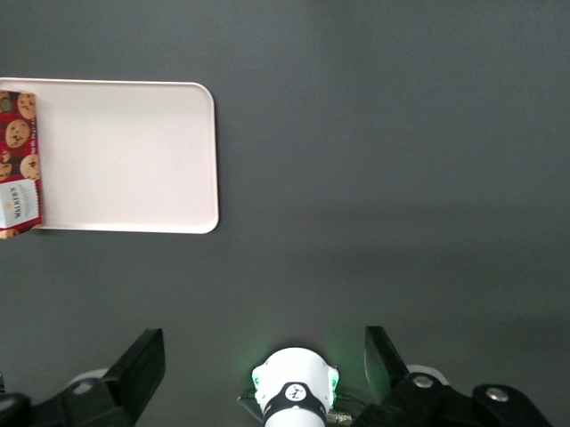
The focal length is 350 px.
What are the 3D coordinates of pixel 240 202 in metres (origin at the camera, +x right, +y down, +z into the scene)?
(-0.085, -0.029, 0.633)

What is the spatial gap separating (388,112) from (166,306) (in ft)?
1.839

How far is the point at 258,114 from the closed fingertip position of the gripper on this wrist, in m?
0.482

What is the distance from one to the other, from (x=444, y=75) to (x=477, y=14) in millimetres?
96

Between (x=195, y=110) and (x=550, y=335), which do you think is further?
(x=550, y=335)

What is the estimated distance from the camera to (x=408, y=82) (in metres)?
0.564

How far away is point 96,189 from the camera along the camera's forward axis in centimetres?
63.0

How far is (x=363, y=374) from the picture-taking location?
0.739 meters

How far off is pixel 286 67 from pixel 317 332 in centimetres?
50.8

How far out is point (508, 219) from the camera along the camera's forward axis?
0.632 meters

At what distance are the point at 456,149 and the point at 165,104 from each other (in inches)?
19.86

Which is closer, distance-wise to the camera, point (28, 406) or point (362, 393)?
point (28, 406)

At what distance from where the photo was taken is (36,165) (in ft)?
1.984

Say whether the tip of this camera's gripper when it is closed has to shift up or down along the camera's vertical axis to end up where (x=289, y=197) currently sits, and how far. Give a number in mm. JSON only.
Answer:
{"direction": "up", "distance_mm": 91}

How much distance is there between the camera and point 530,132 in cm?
58.5

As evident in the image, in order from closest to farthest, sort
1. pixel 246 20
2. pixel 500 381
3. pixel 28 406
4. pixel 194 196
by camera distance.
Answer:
pixel 28 406 < pixel 246 20 < pixel 194 196 < pixel 500 381

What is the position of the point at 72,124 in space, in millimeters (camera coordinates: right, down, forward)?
(-372, -162, 594)

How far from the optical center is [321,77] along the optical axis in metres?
0.566

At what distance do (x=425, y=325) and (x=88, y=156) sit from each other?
721mm

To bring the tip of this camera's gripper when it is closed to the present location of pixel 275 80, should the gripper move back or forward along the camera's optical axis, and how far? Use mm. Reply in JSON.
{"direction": "forward", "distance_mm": 405}

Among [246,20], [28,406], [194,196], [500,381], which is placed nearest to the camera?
[28,406]

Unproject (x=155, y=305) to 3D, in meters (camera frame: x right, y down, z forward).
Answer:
(-0.268, 0.178, 0.699)

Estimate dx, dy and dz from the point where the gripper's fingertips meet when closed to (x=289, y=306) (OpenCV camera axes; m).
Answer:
(0.015, 0.125, 0.531)

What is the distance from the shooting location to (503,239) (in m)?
0.644

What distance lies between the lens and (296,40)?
550mm

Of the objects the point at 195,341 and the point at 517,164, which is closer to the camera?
the point at 517,164

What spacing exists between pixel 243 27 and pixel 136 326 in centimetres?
60.8
